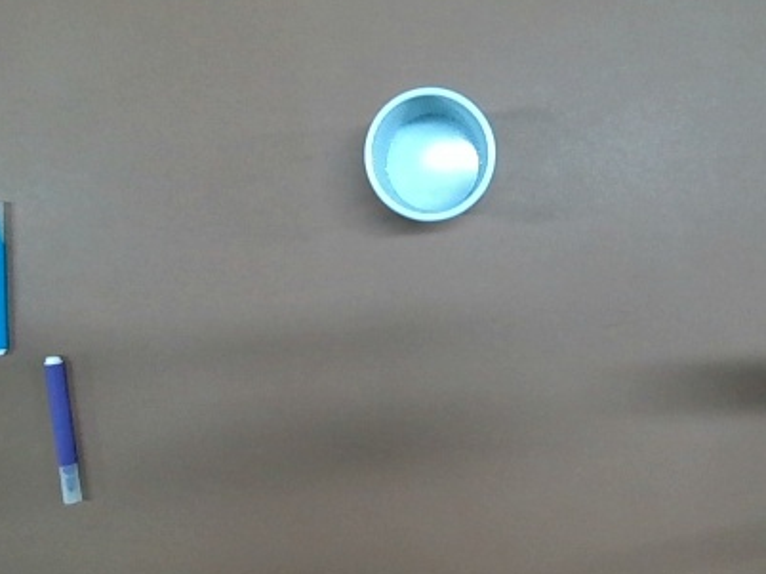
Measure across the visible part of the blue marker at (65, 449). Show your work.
Actual size: about 13.4 cm
Edge pixels: (53, 355), (73, 502)
Size in the image = sqrt((73 - 53)^2 + (502 - 355)^2) = 148 px
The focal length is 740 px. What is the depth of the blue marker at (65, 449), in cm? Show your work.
Depth = focal length * actual size / size in the image = 740 * 13.4 / 148 = 67.0 cm
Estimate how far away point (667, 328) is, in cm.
61.6
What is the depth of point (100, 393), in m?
0.647
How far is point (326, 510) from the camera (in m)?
0.656
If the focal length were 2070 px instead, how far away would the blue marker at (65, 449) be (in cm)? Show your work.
Depth = focal length * actual size / size in the image = 2070 * 13.4 / 148 = 187.4 cm
